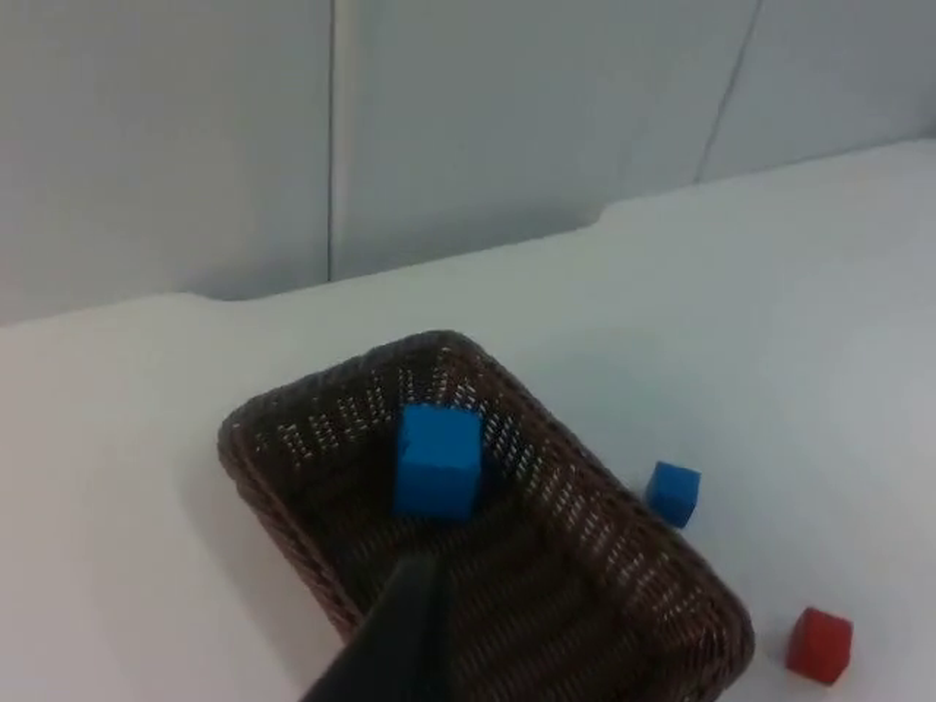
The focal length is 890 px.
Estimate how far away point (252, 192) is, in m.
0.69
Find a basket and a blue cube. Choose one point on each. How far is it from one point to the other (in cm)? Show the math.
Basket: at (582, 603), depth ≈ 54.1 cm
Blue cube: at (440, 438), depth ≈ 54.8 cm
Difference across the image ≈ 13.1 cm
Depth difference = 54.8 − 54.1 = 0.7 cm
Total distance = √(difference across the image² + depth difference²) = √(13.1² + 0.7²) = 13.1 cm
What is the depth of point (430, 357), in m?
0.61
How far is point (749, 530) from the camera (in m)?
0.61
